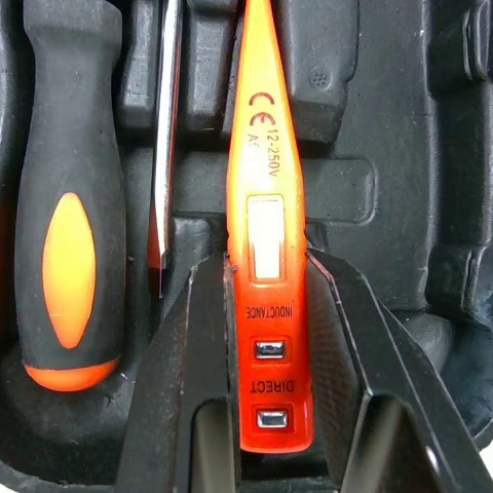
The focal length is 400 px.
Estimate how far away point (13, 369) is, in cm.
10.2
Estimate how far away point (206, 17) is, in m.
0.101
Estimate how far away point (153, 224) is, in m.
0.103
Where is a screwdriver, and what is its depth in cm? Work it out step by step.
Pixel: (71, 199)
Opposite edges: (19, 195), (123, 195)
Apparent size = 123 - 19 = 104 px
Real size ≈ 2.4 cm
Distance from the camera = focal length * real size / apparent size = 400 * 2.4 / 104 = 9.2 cm
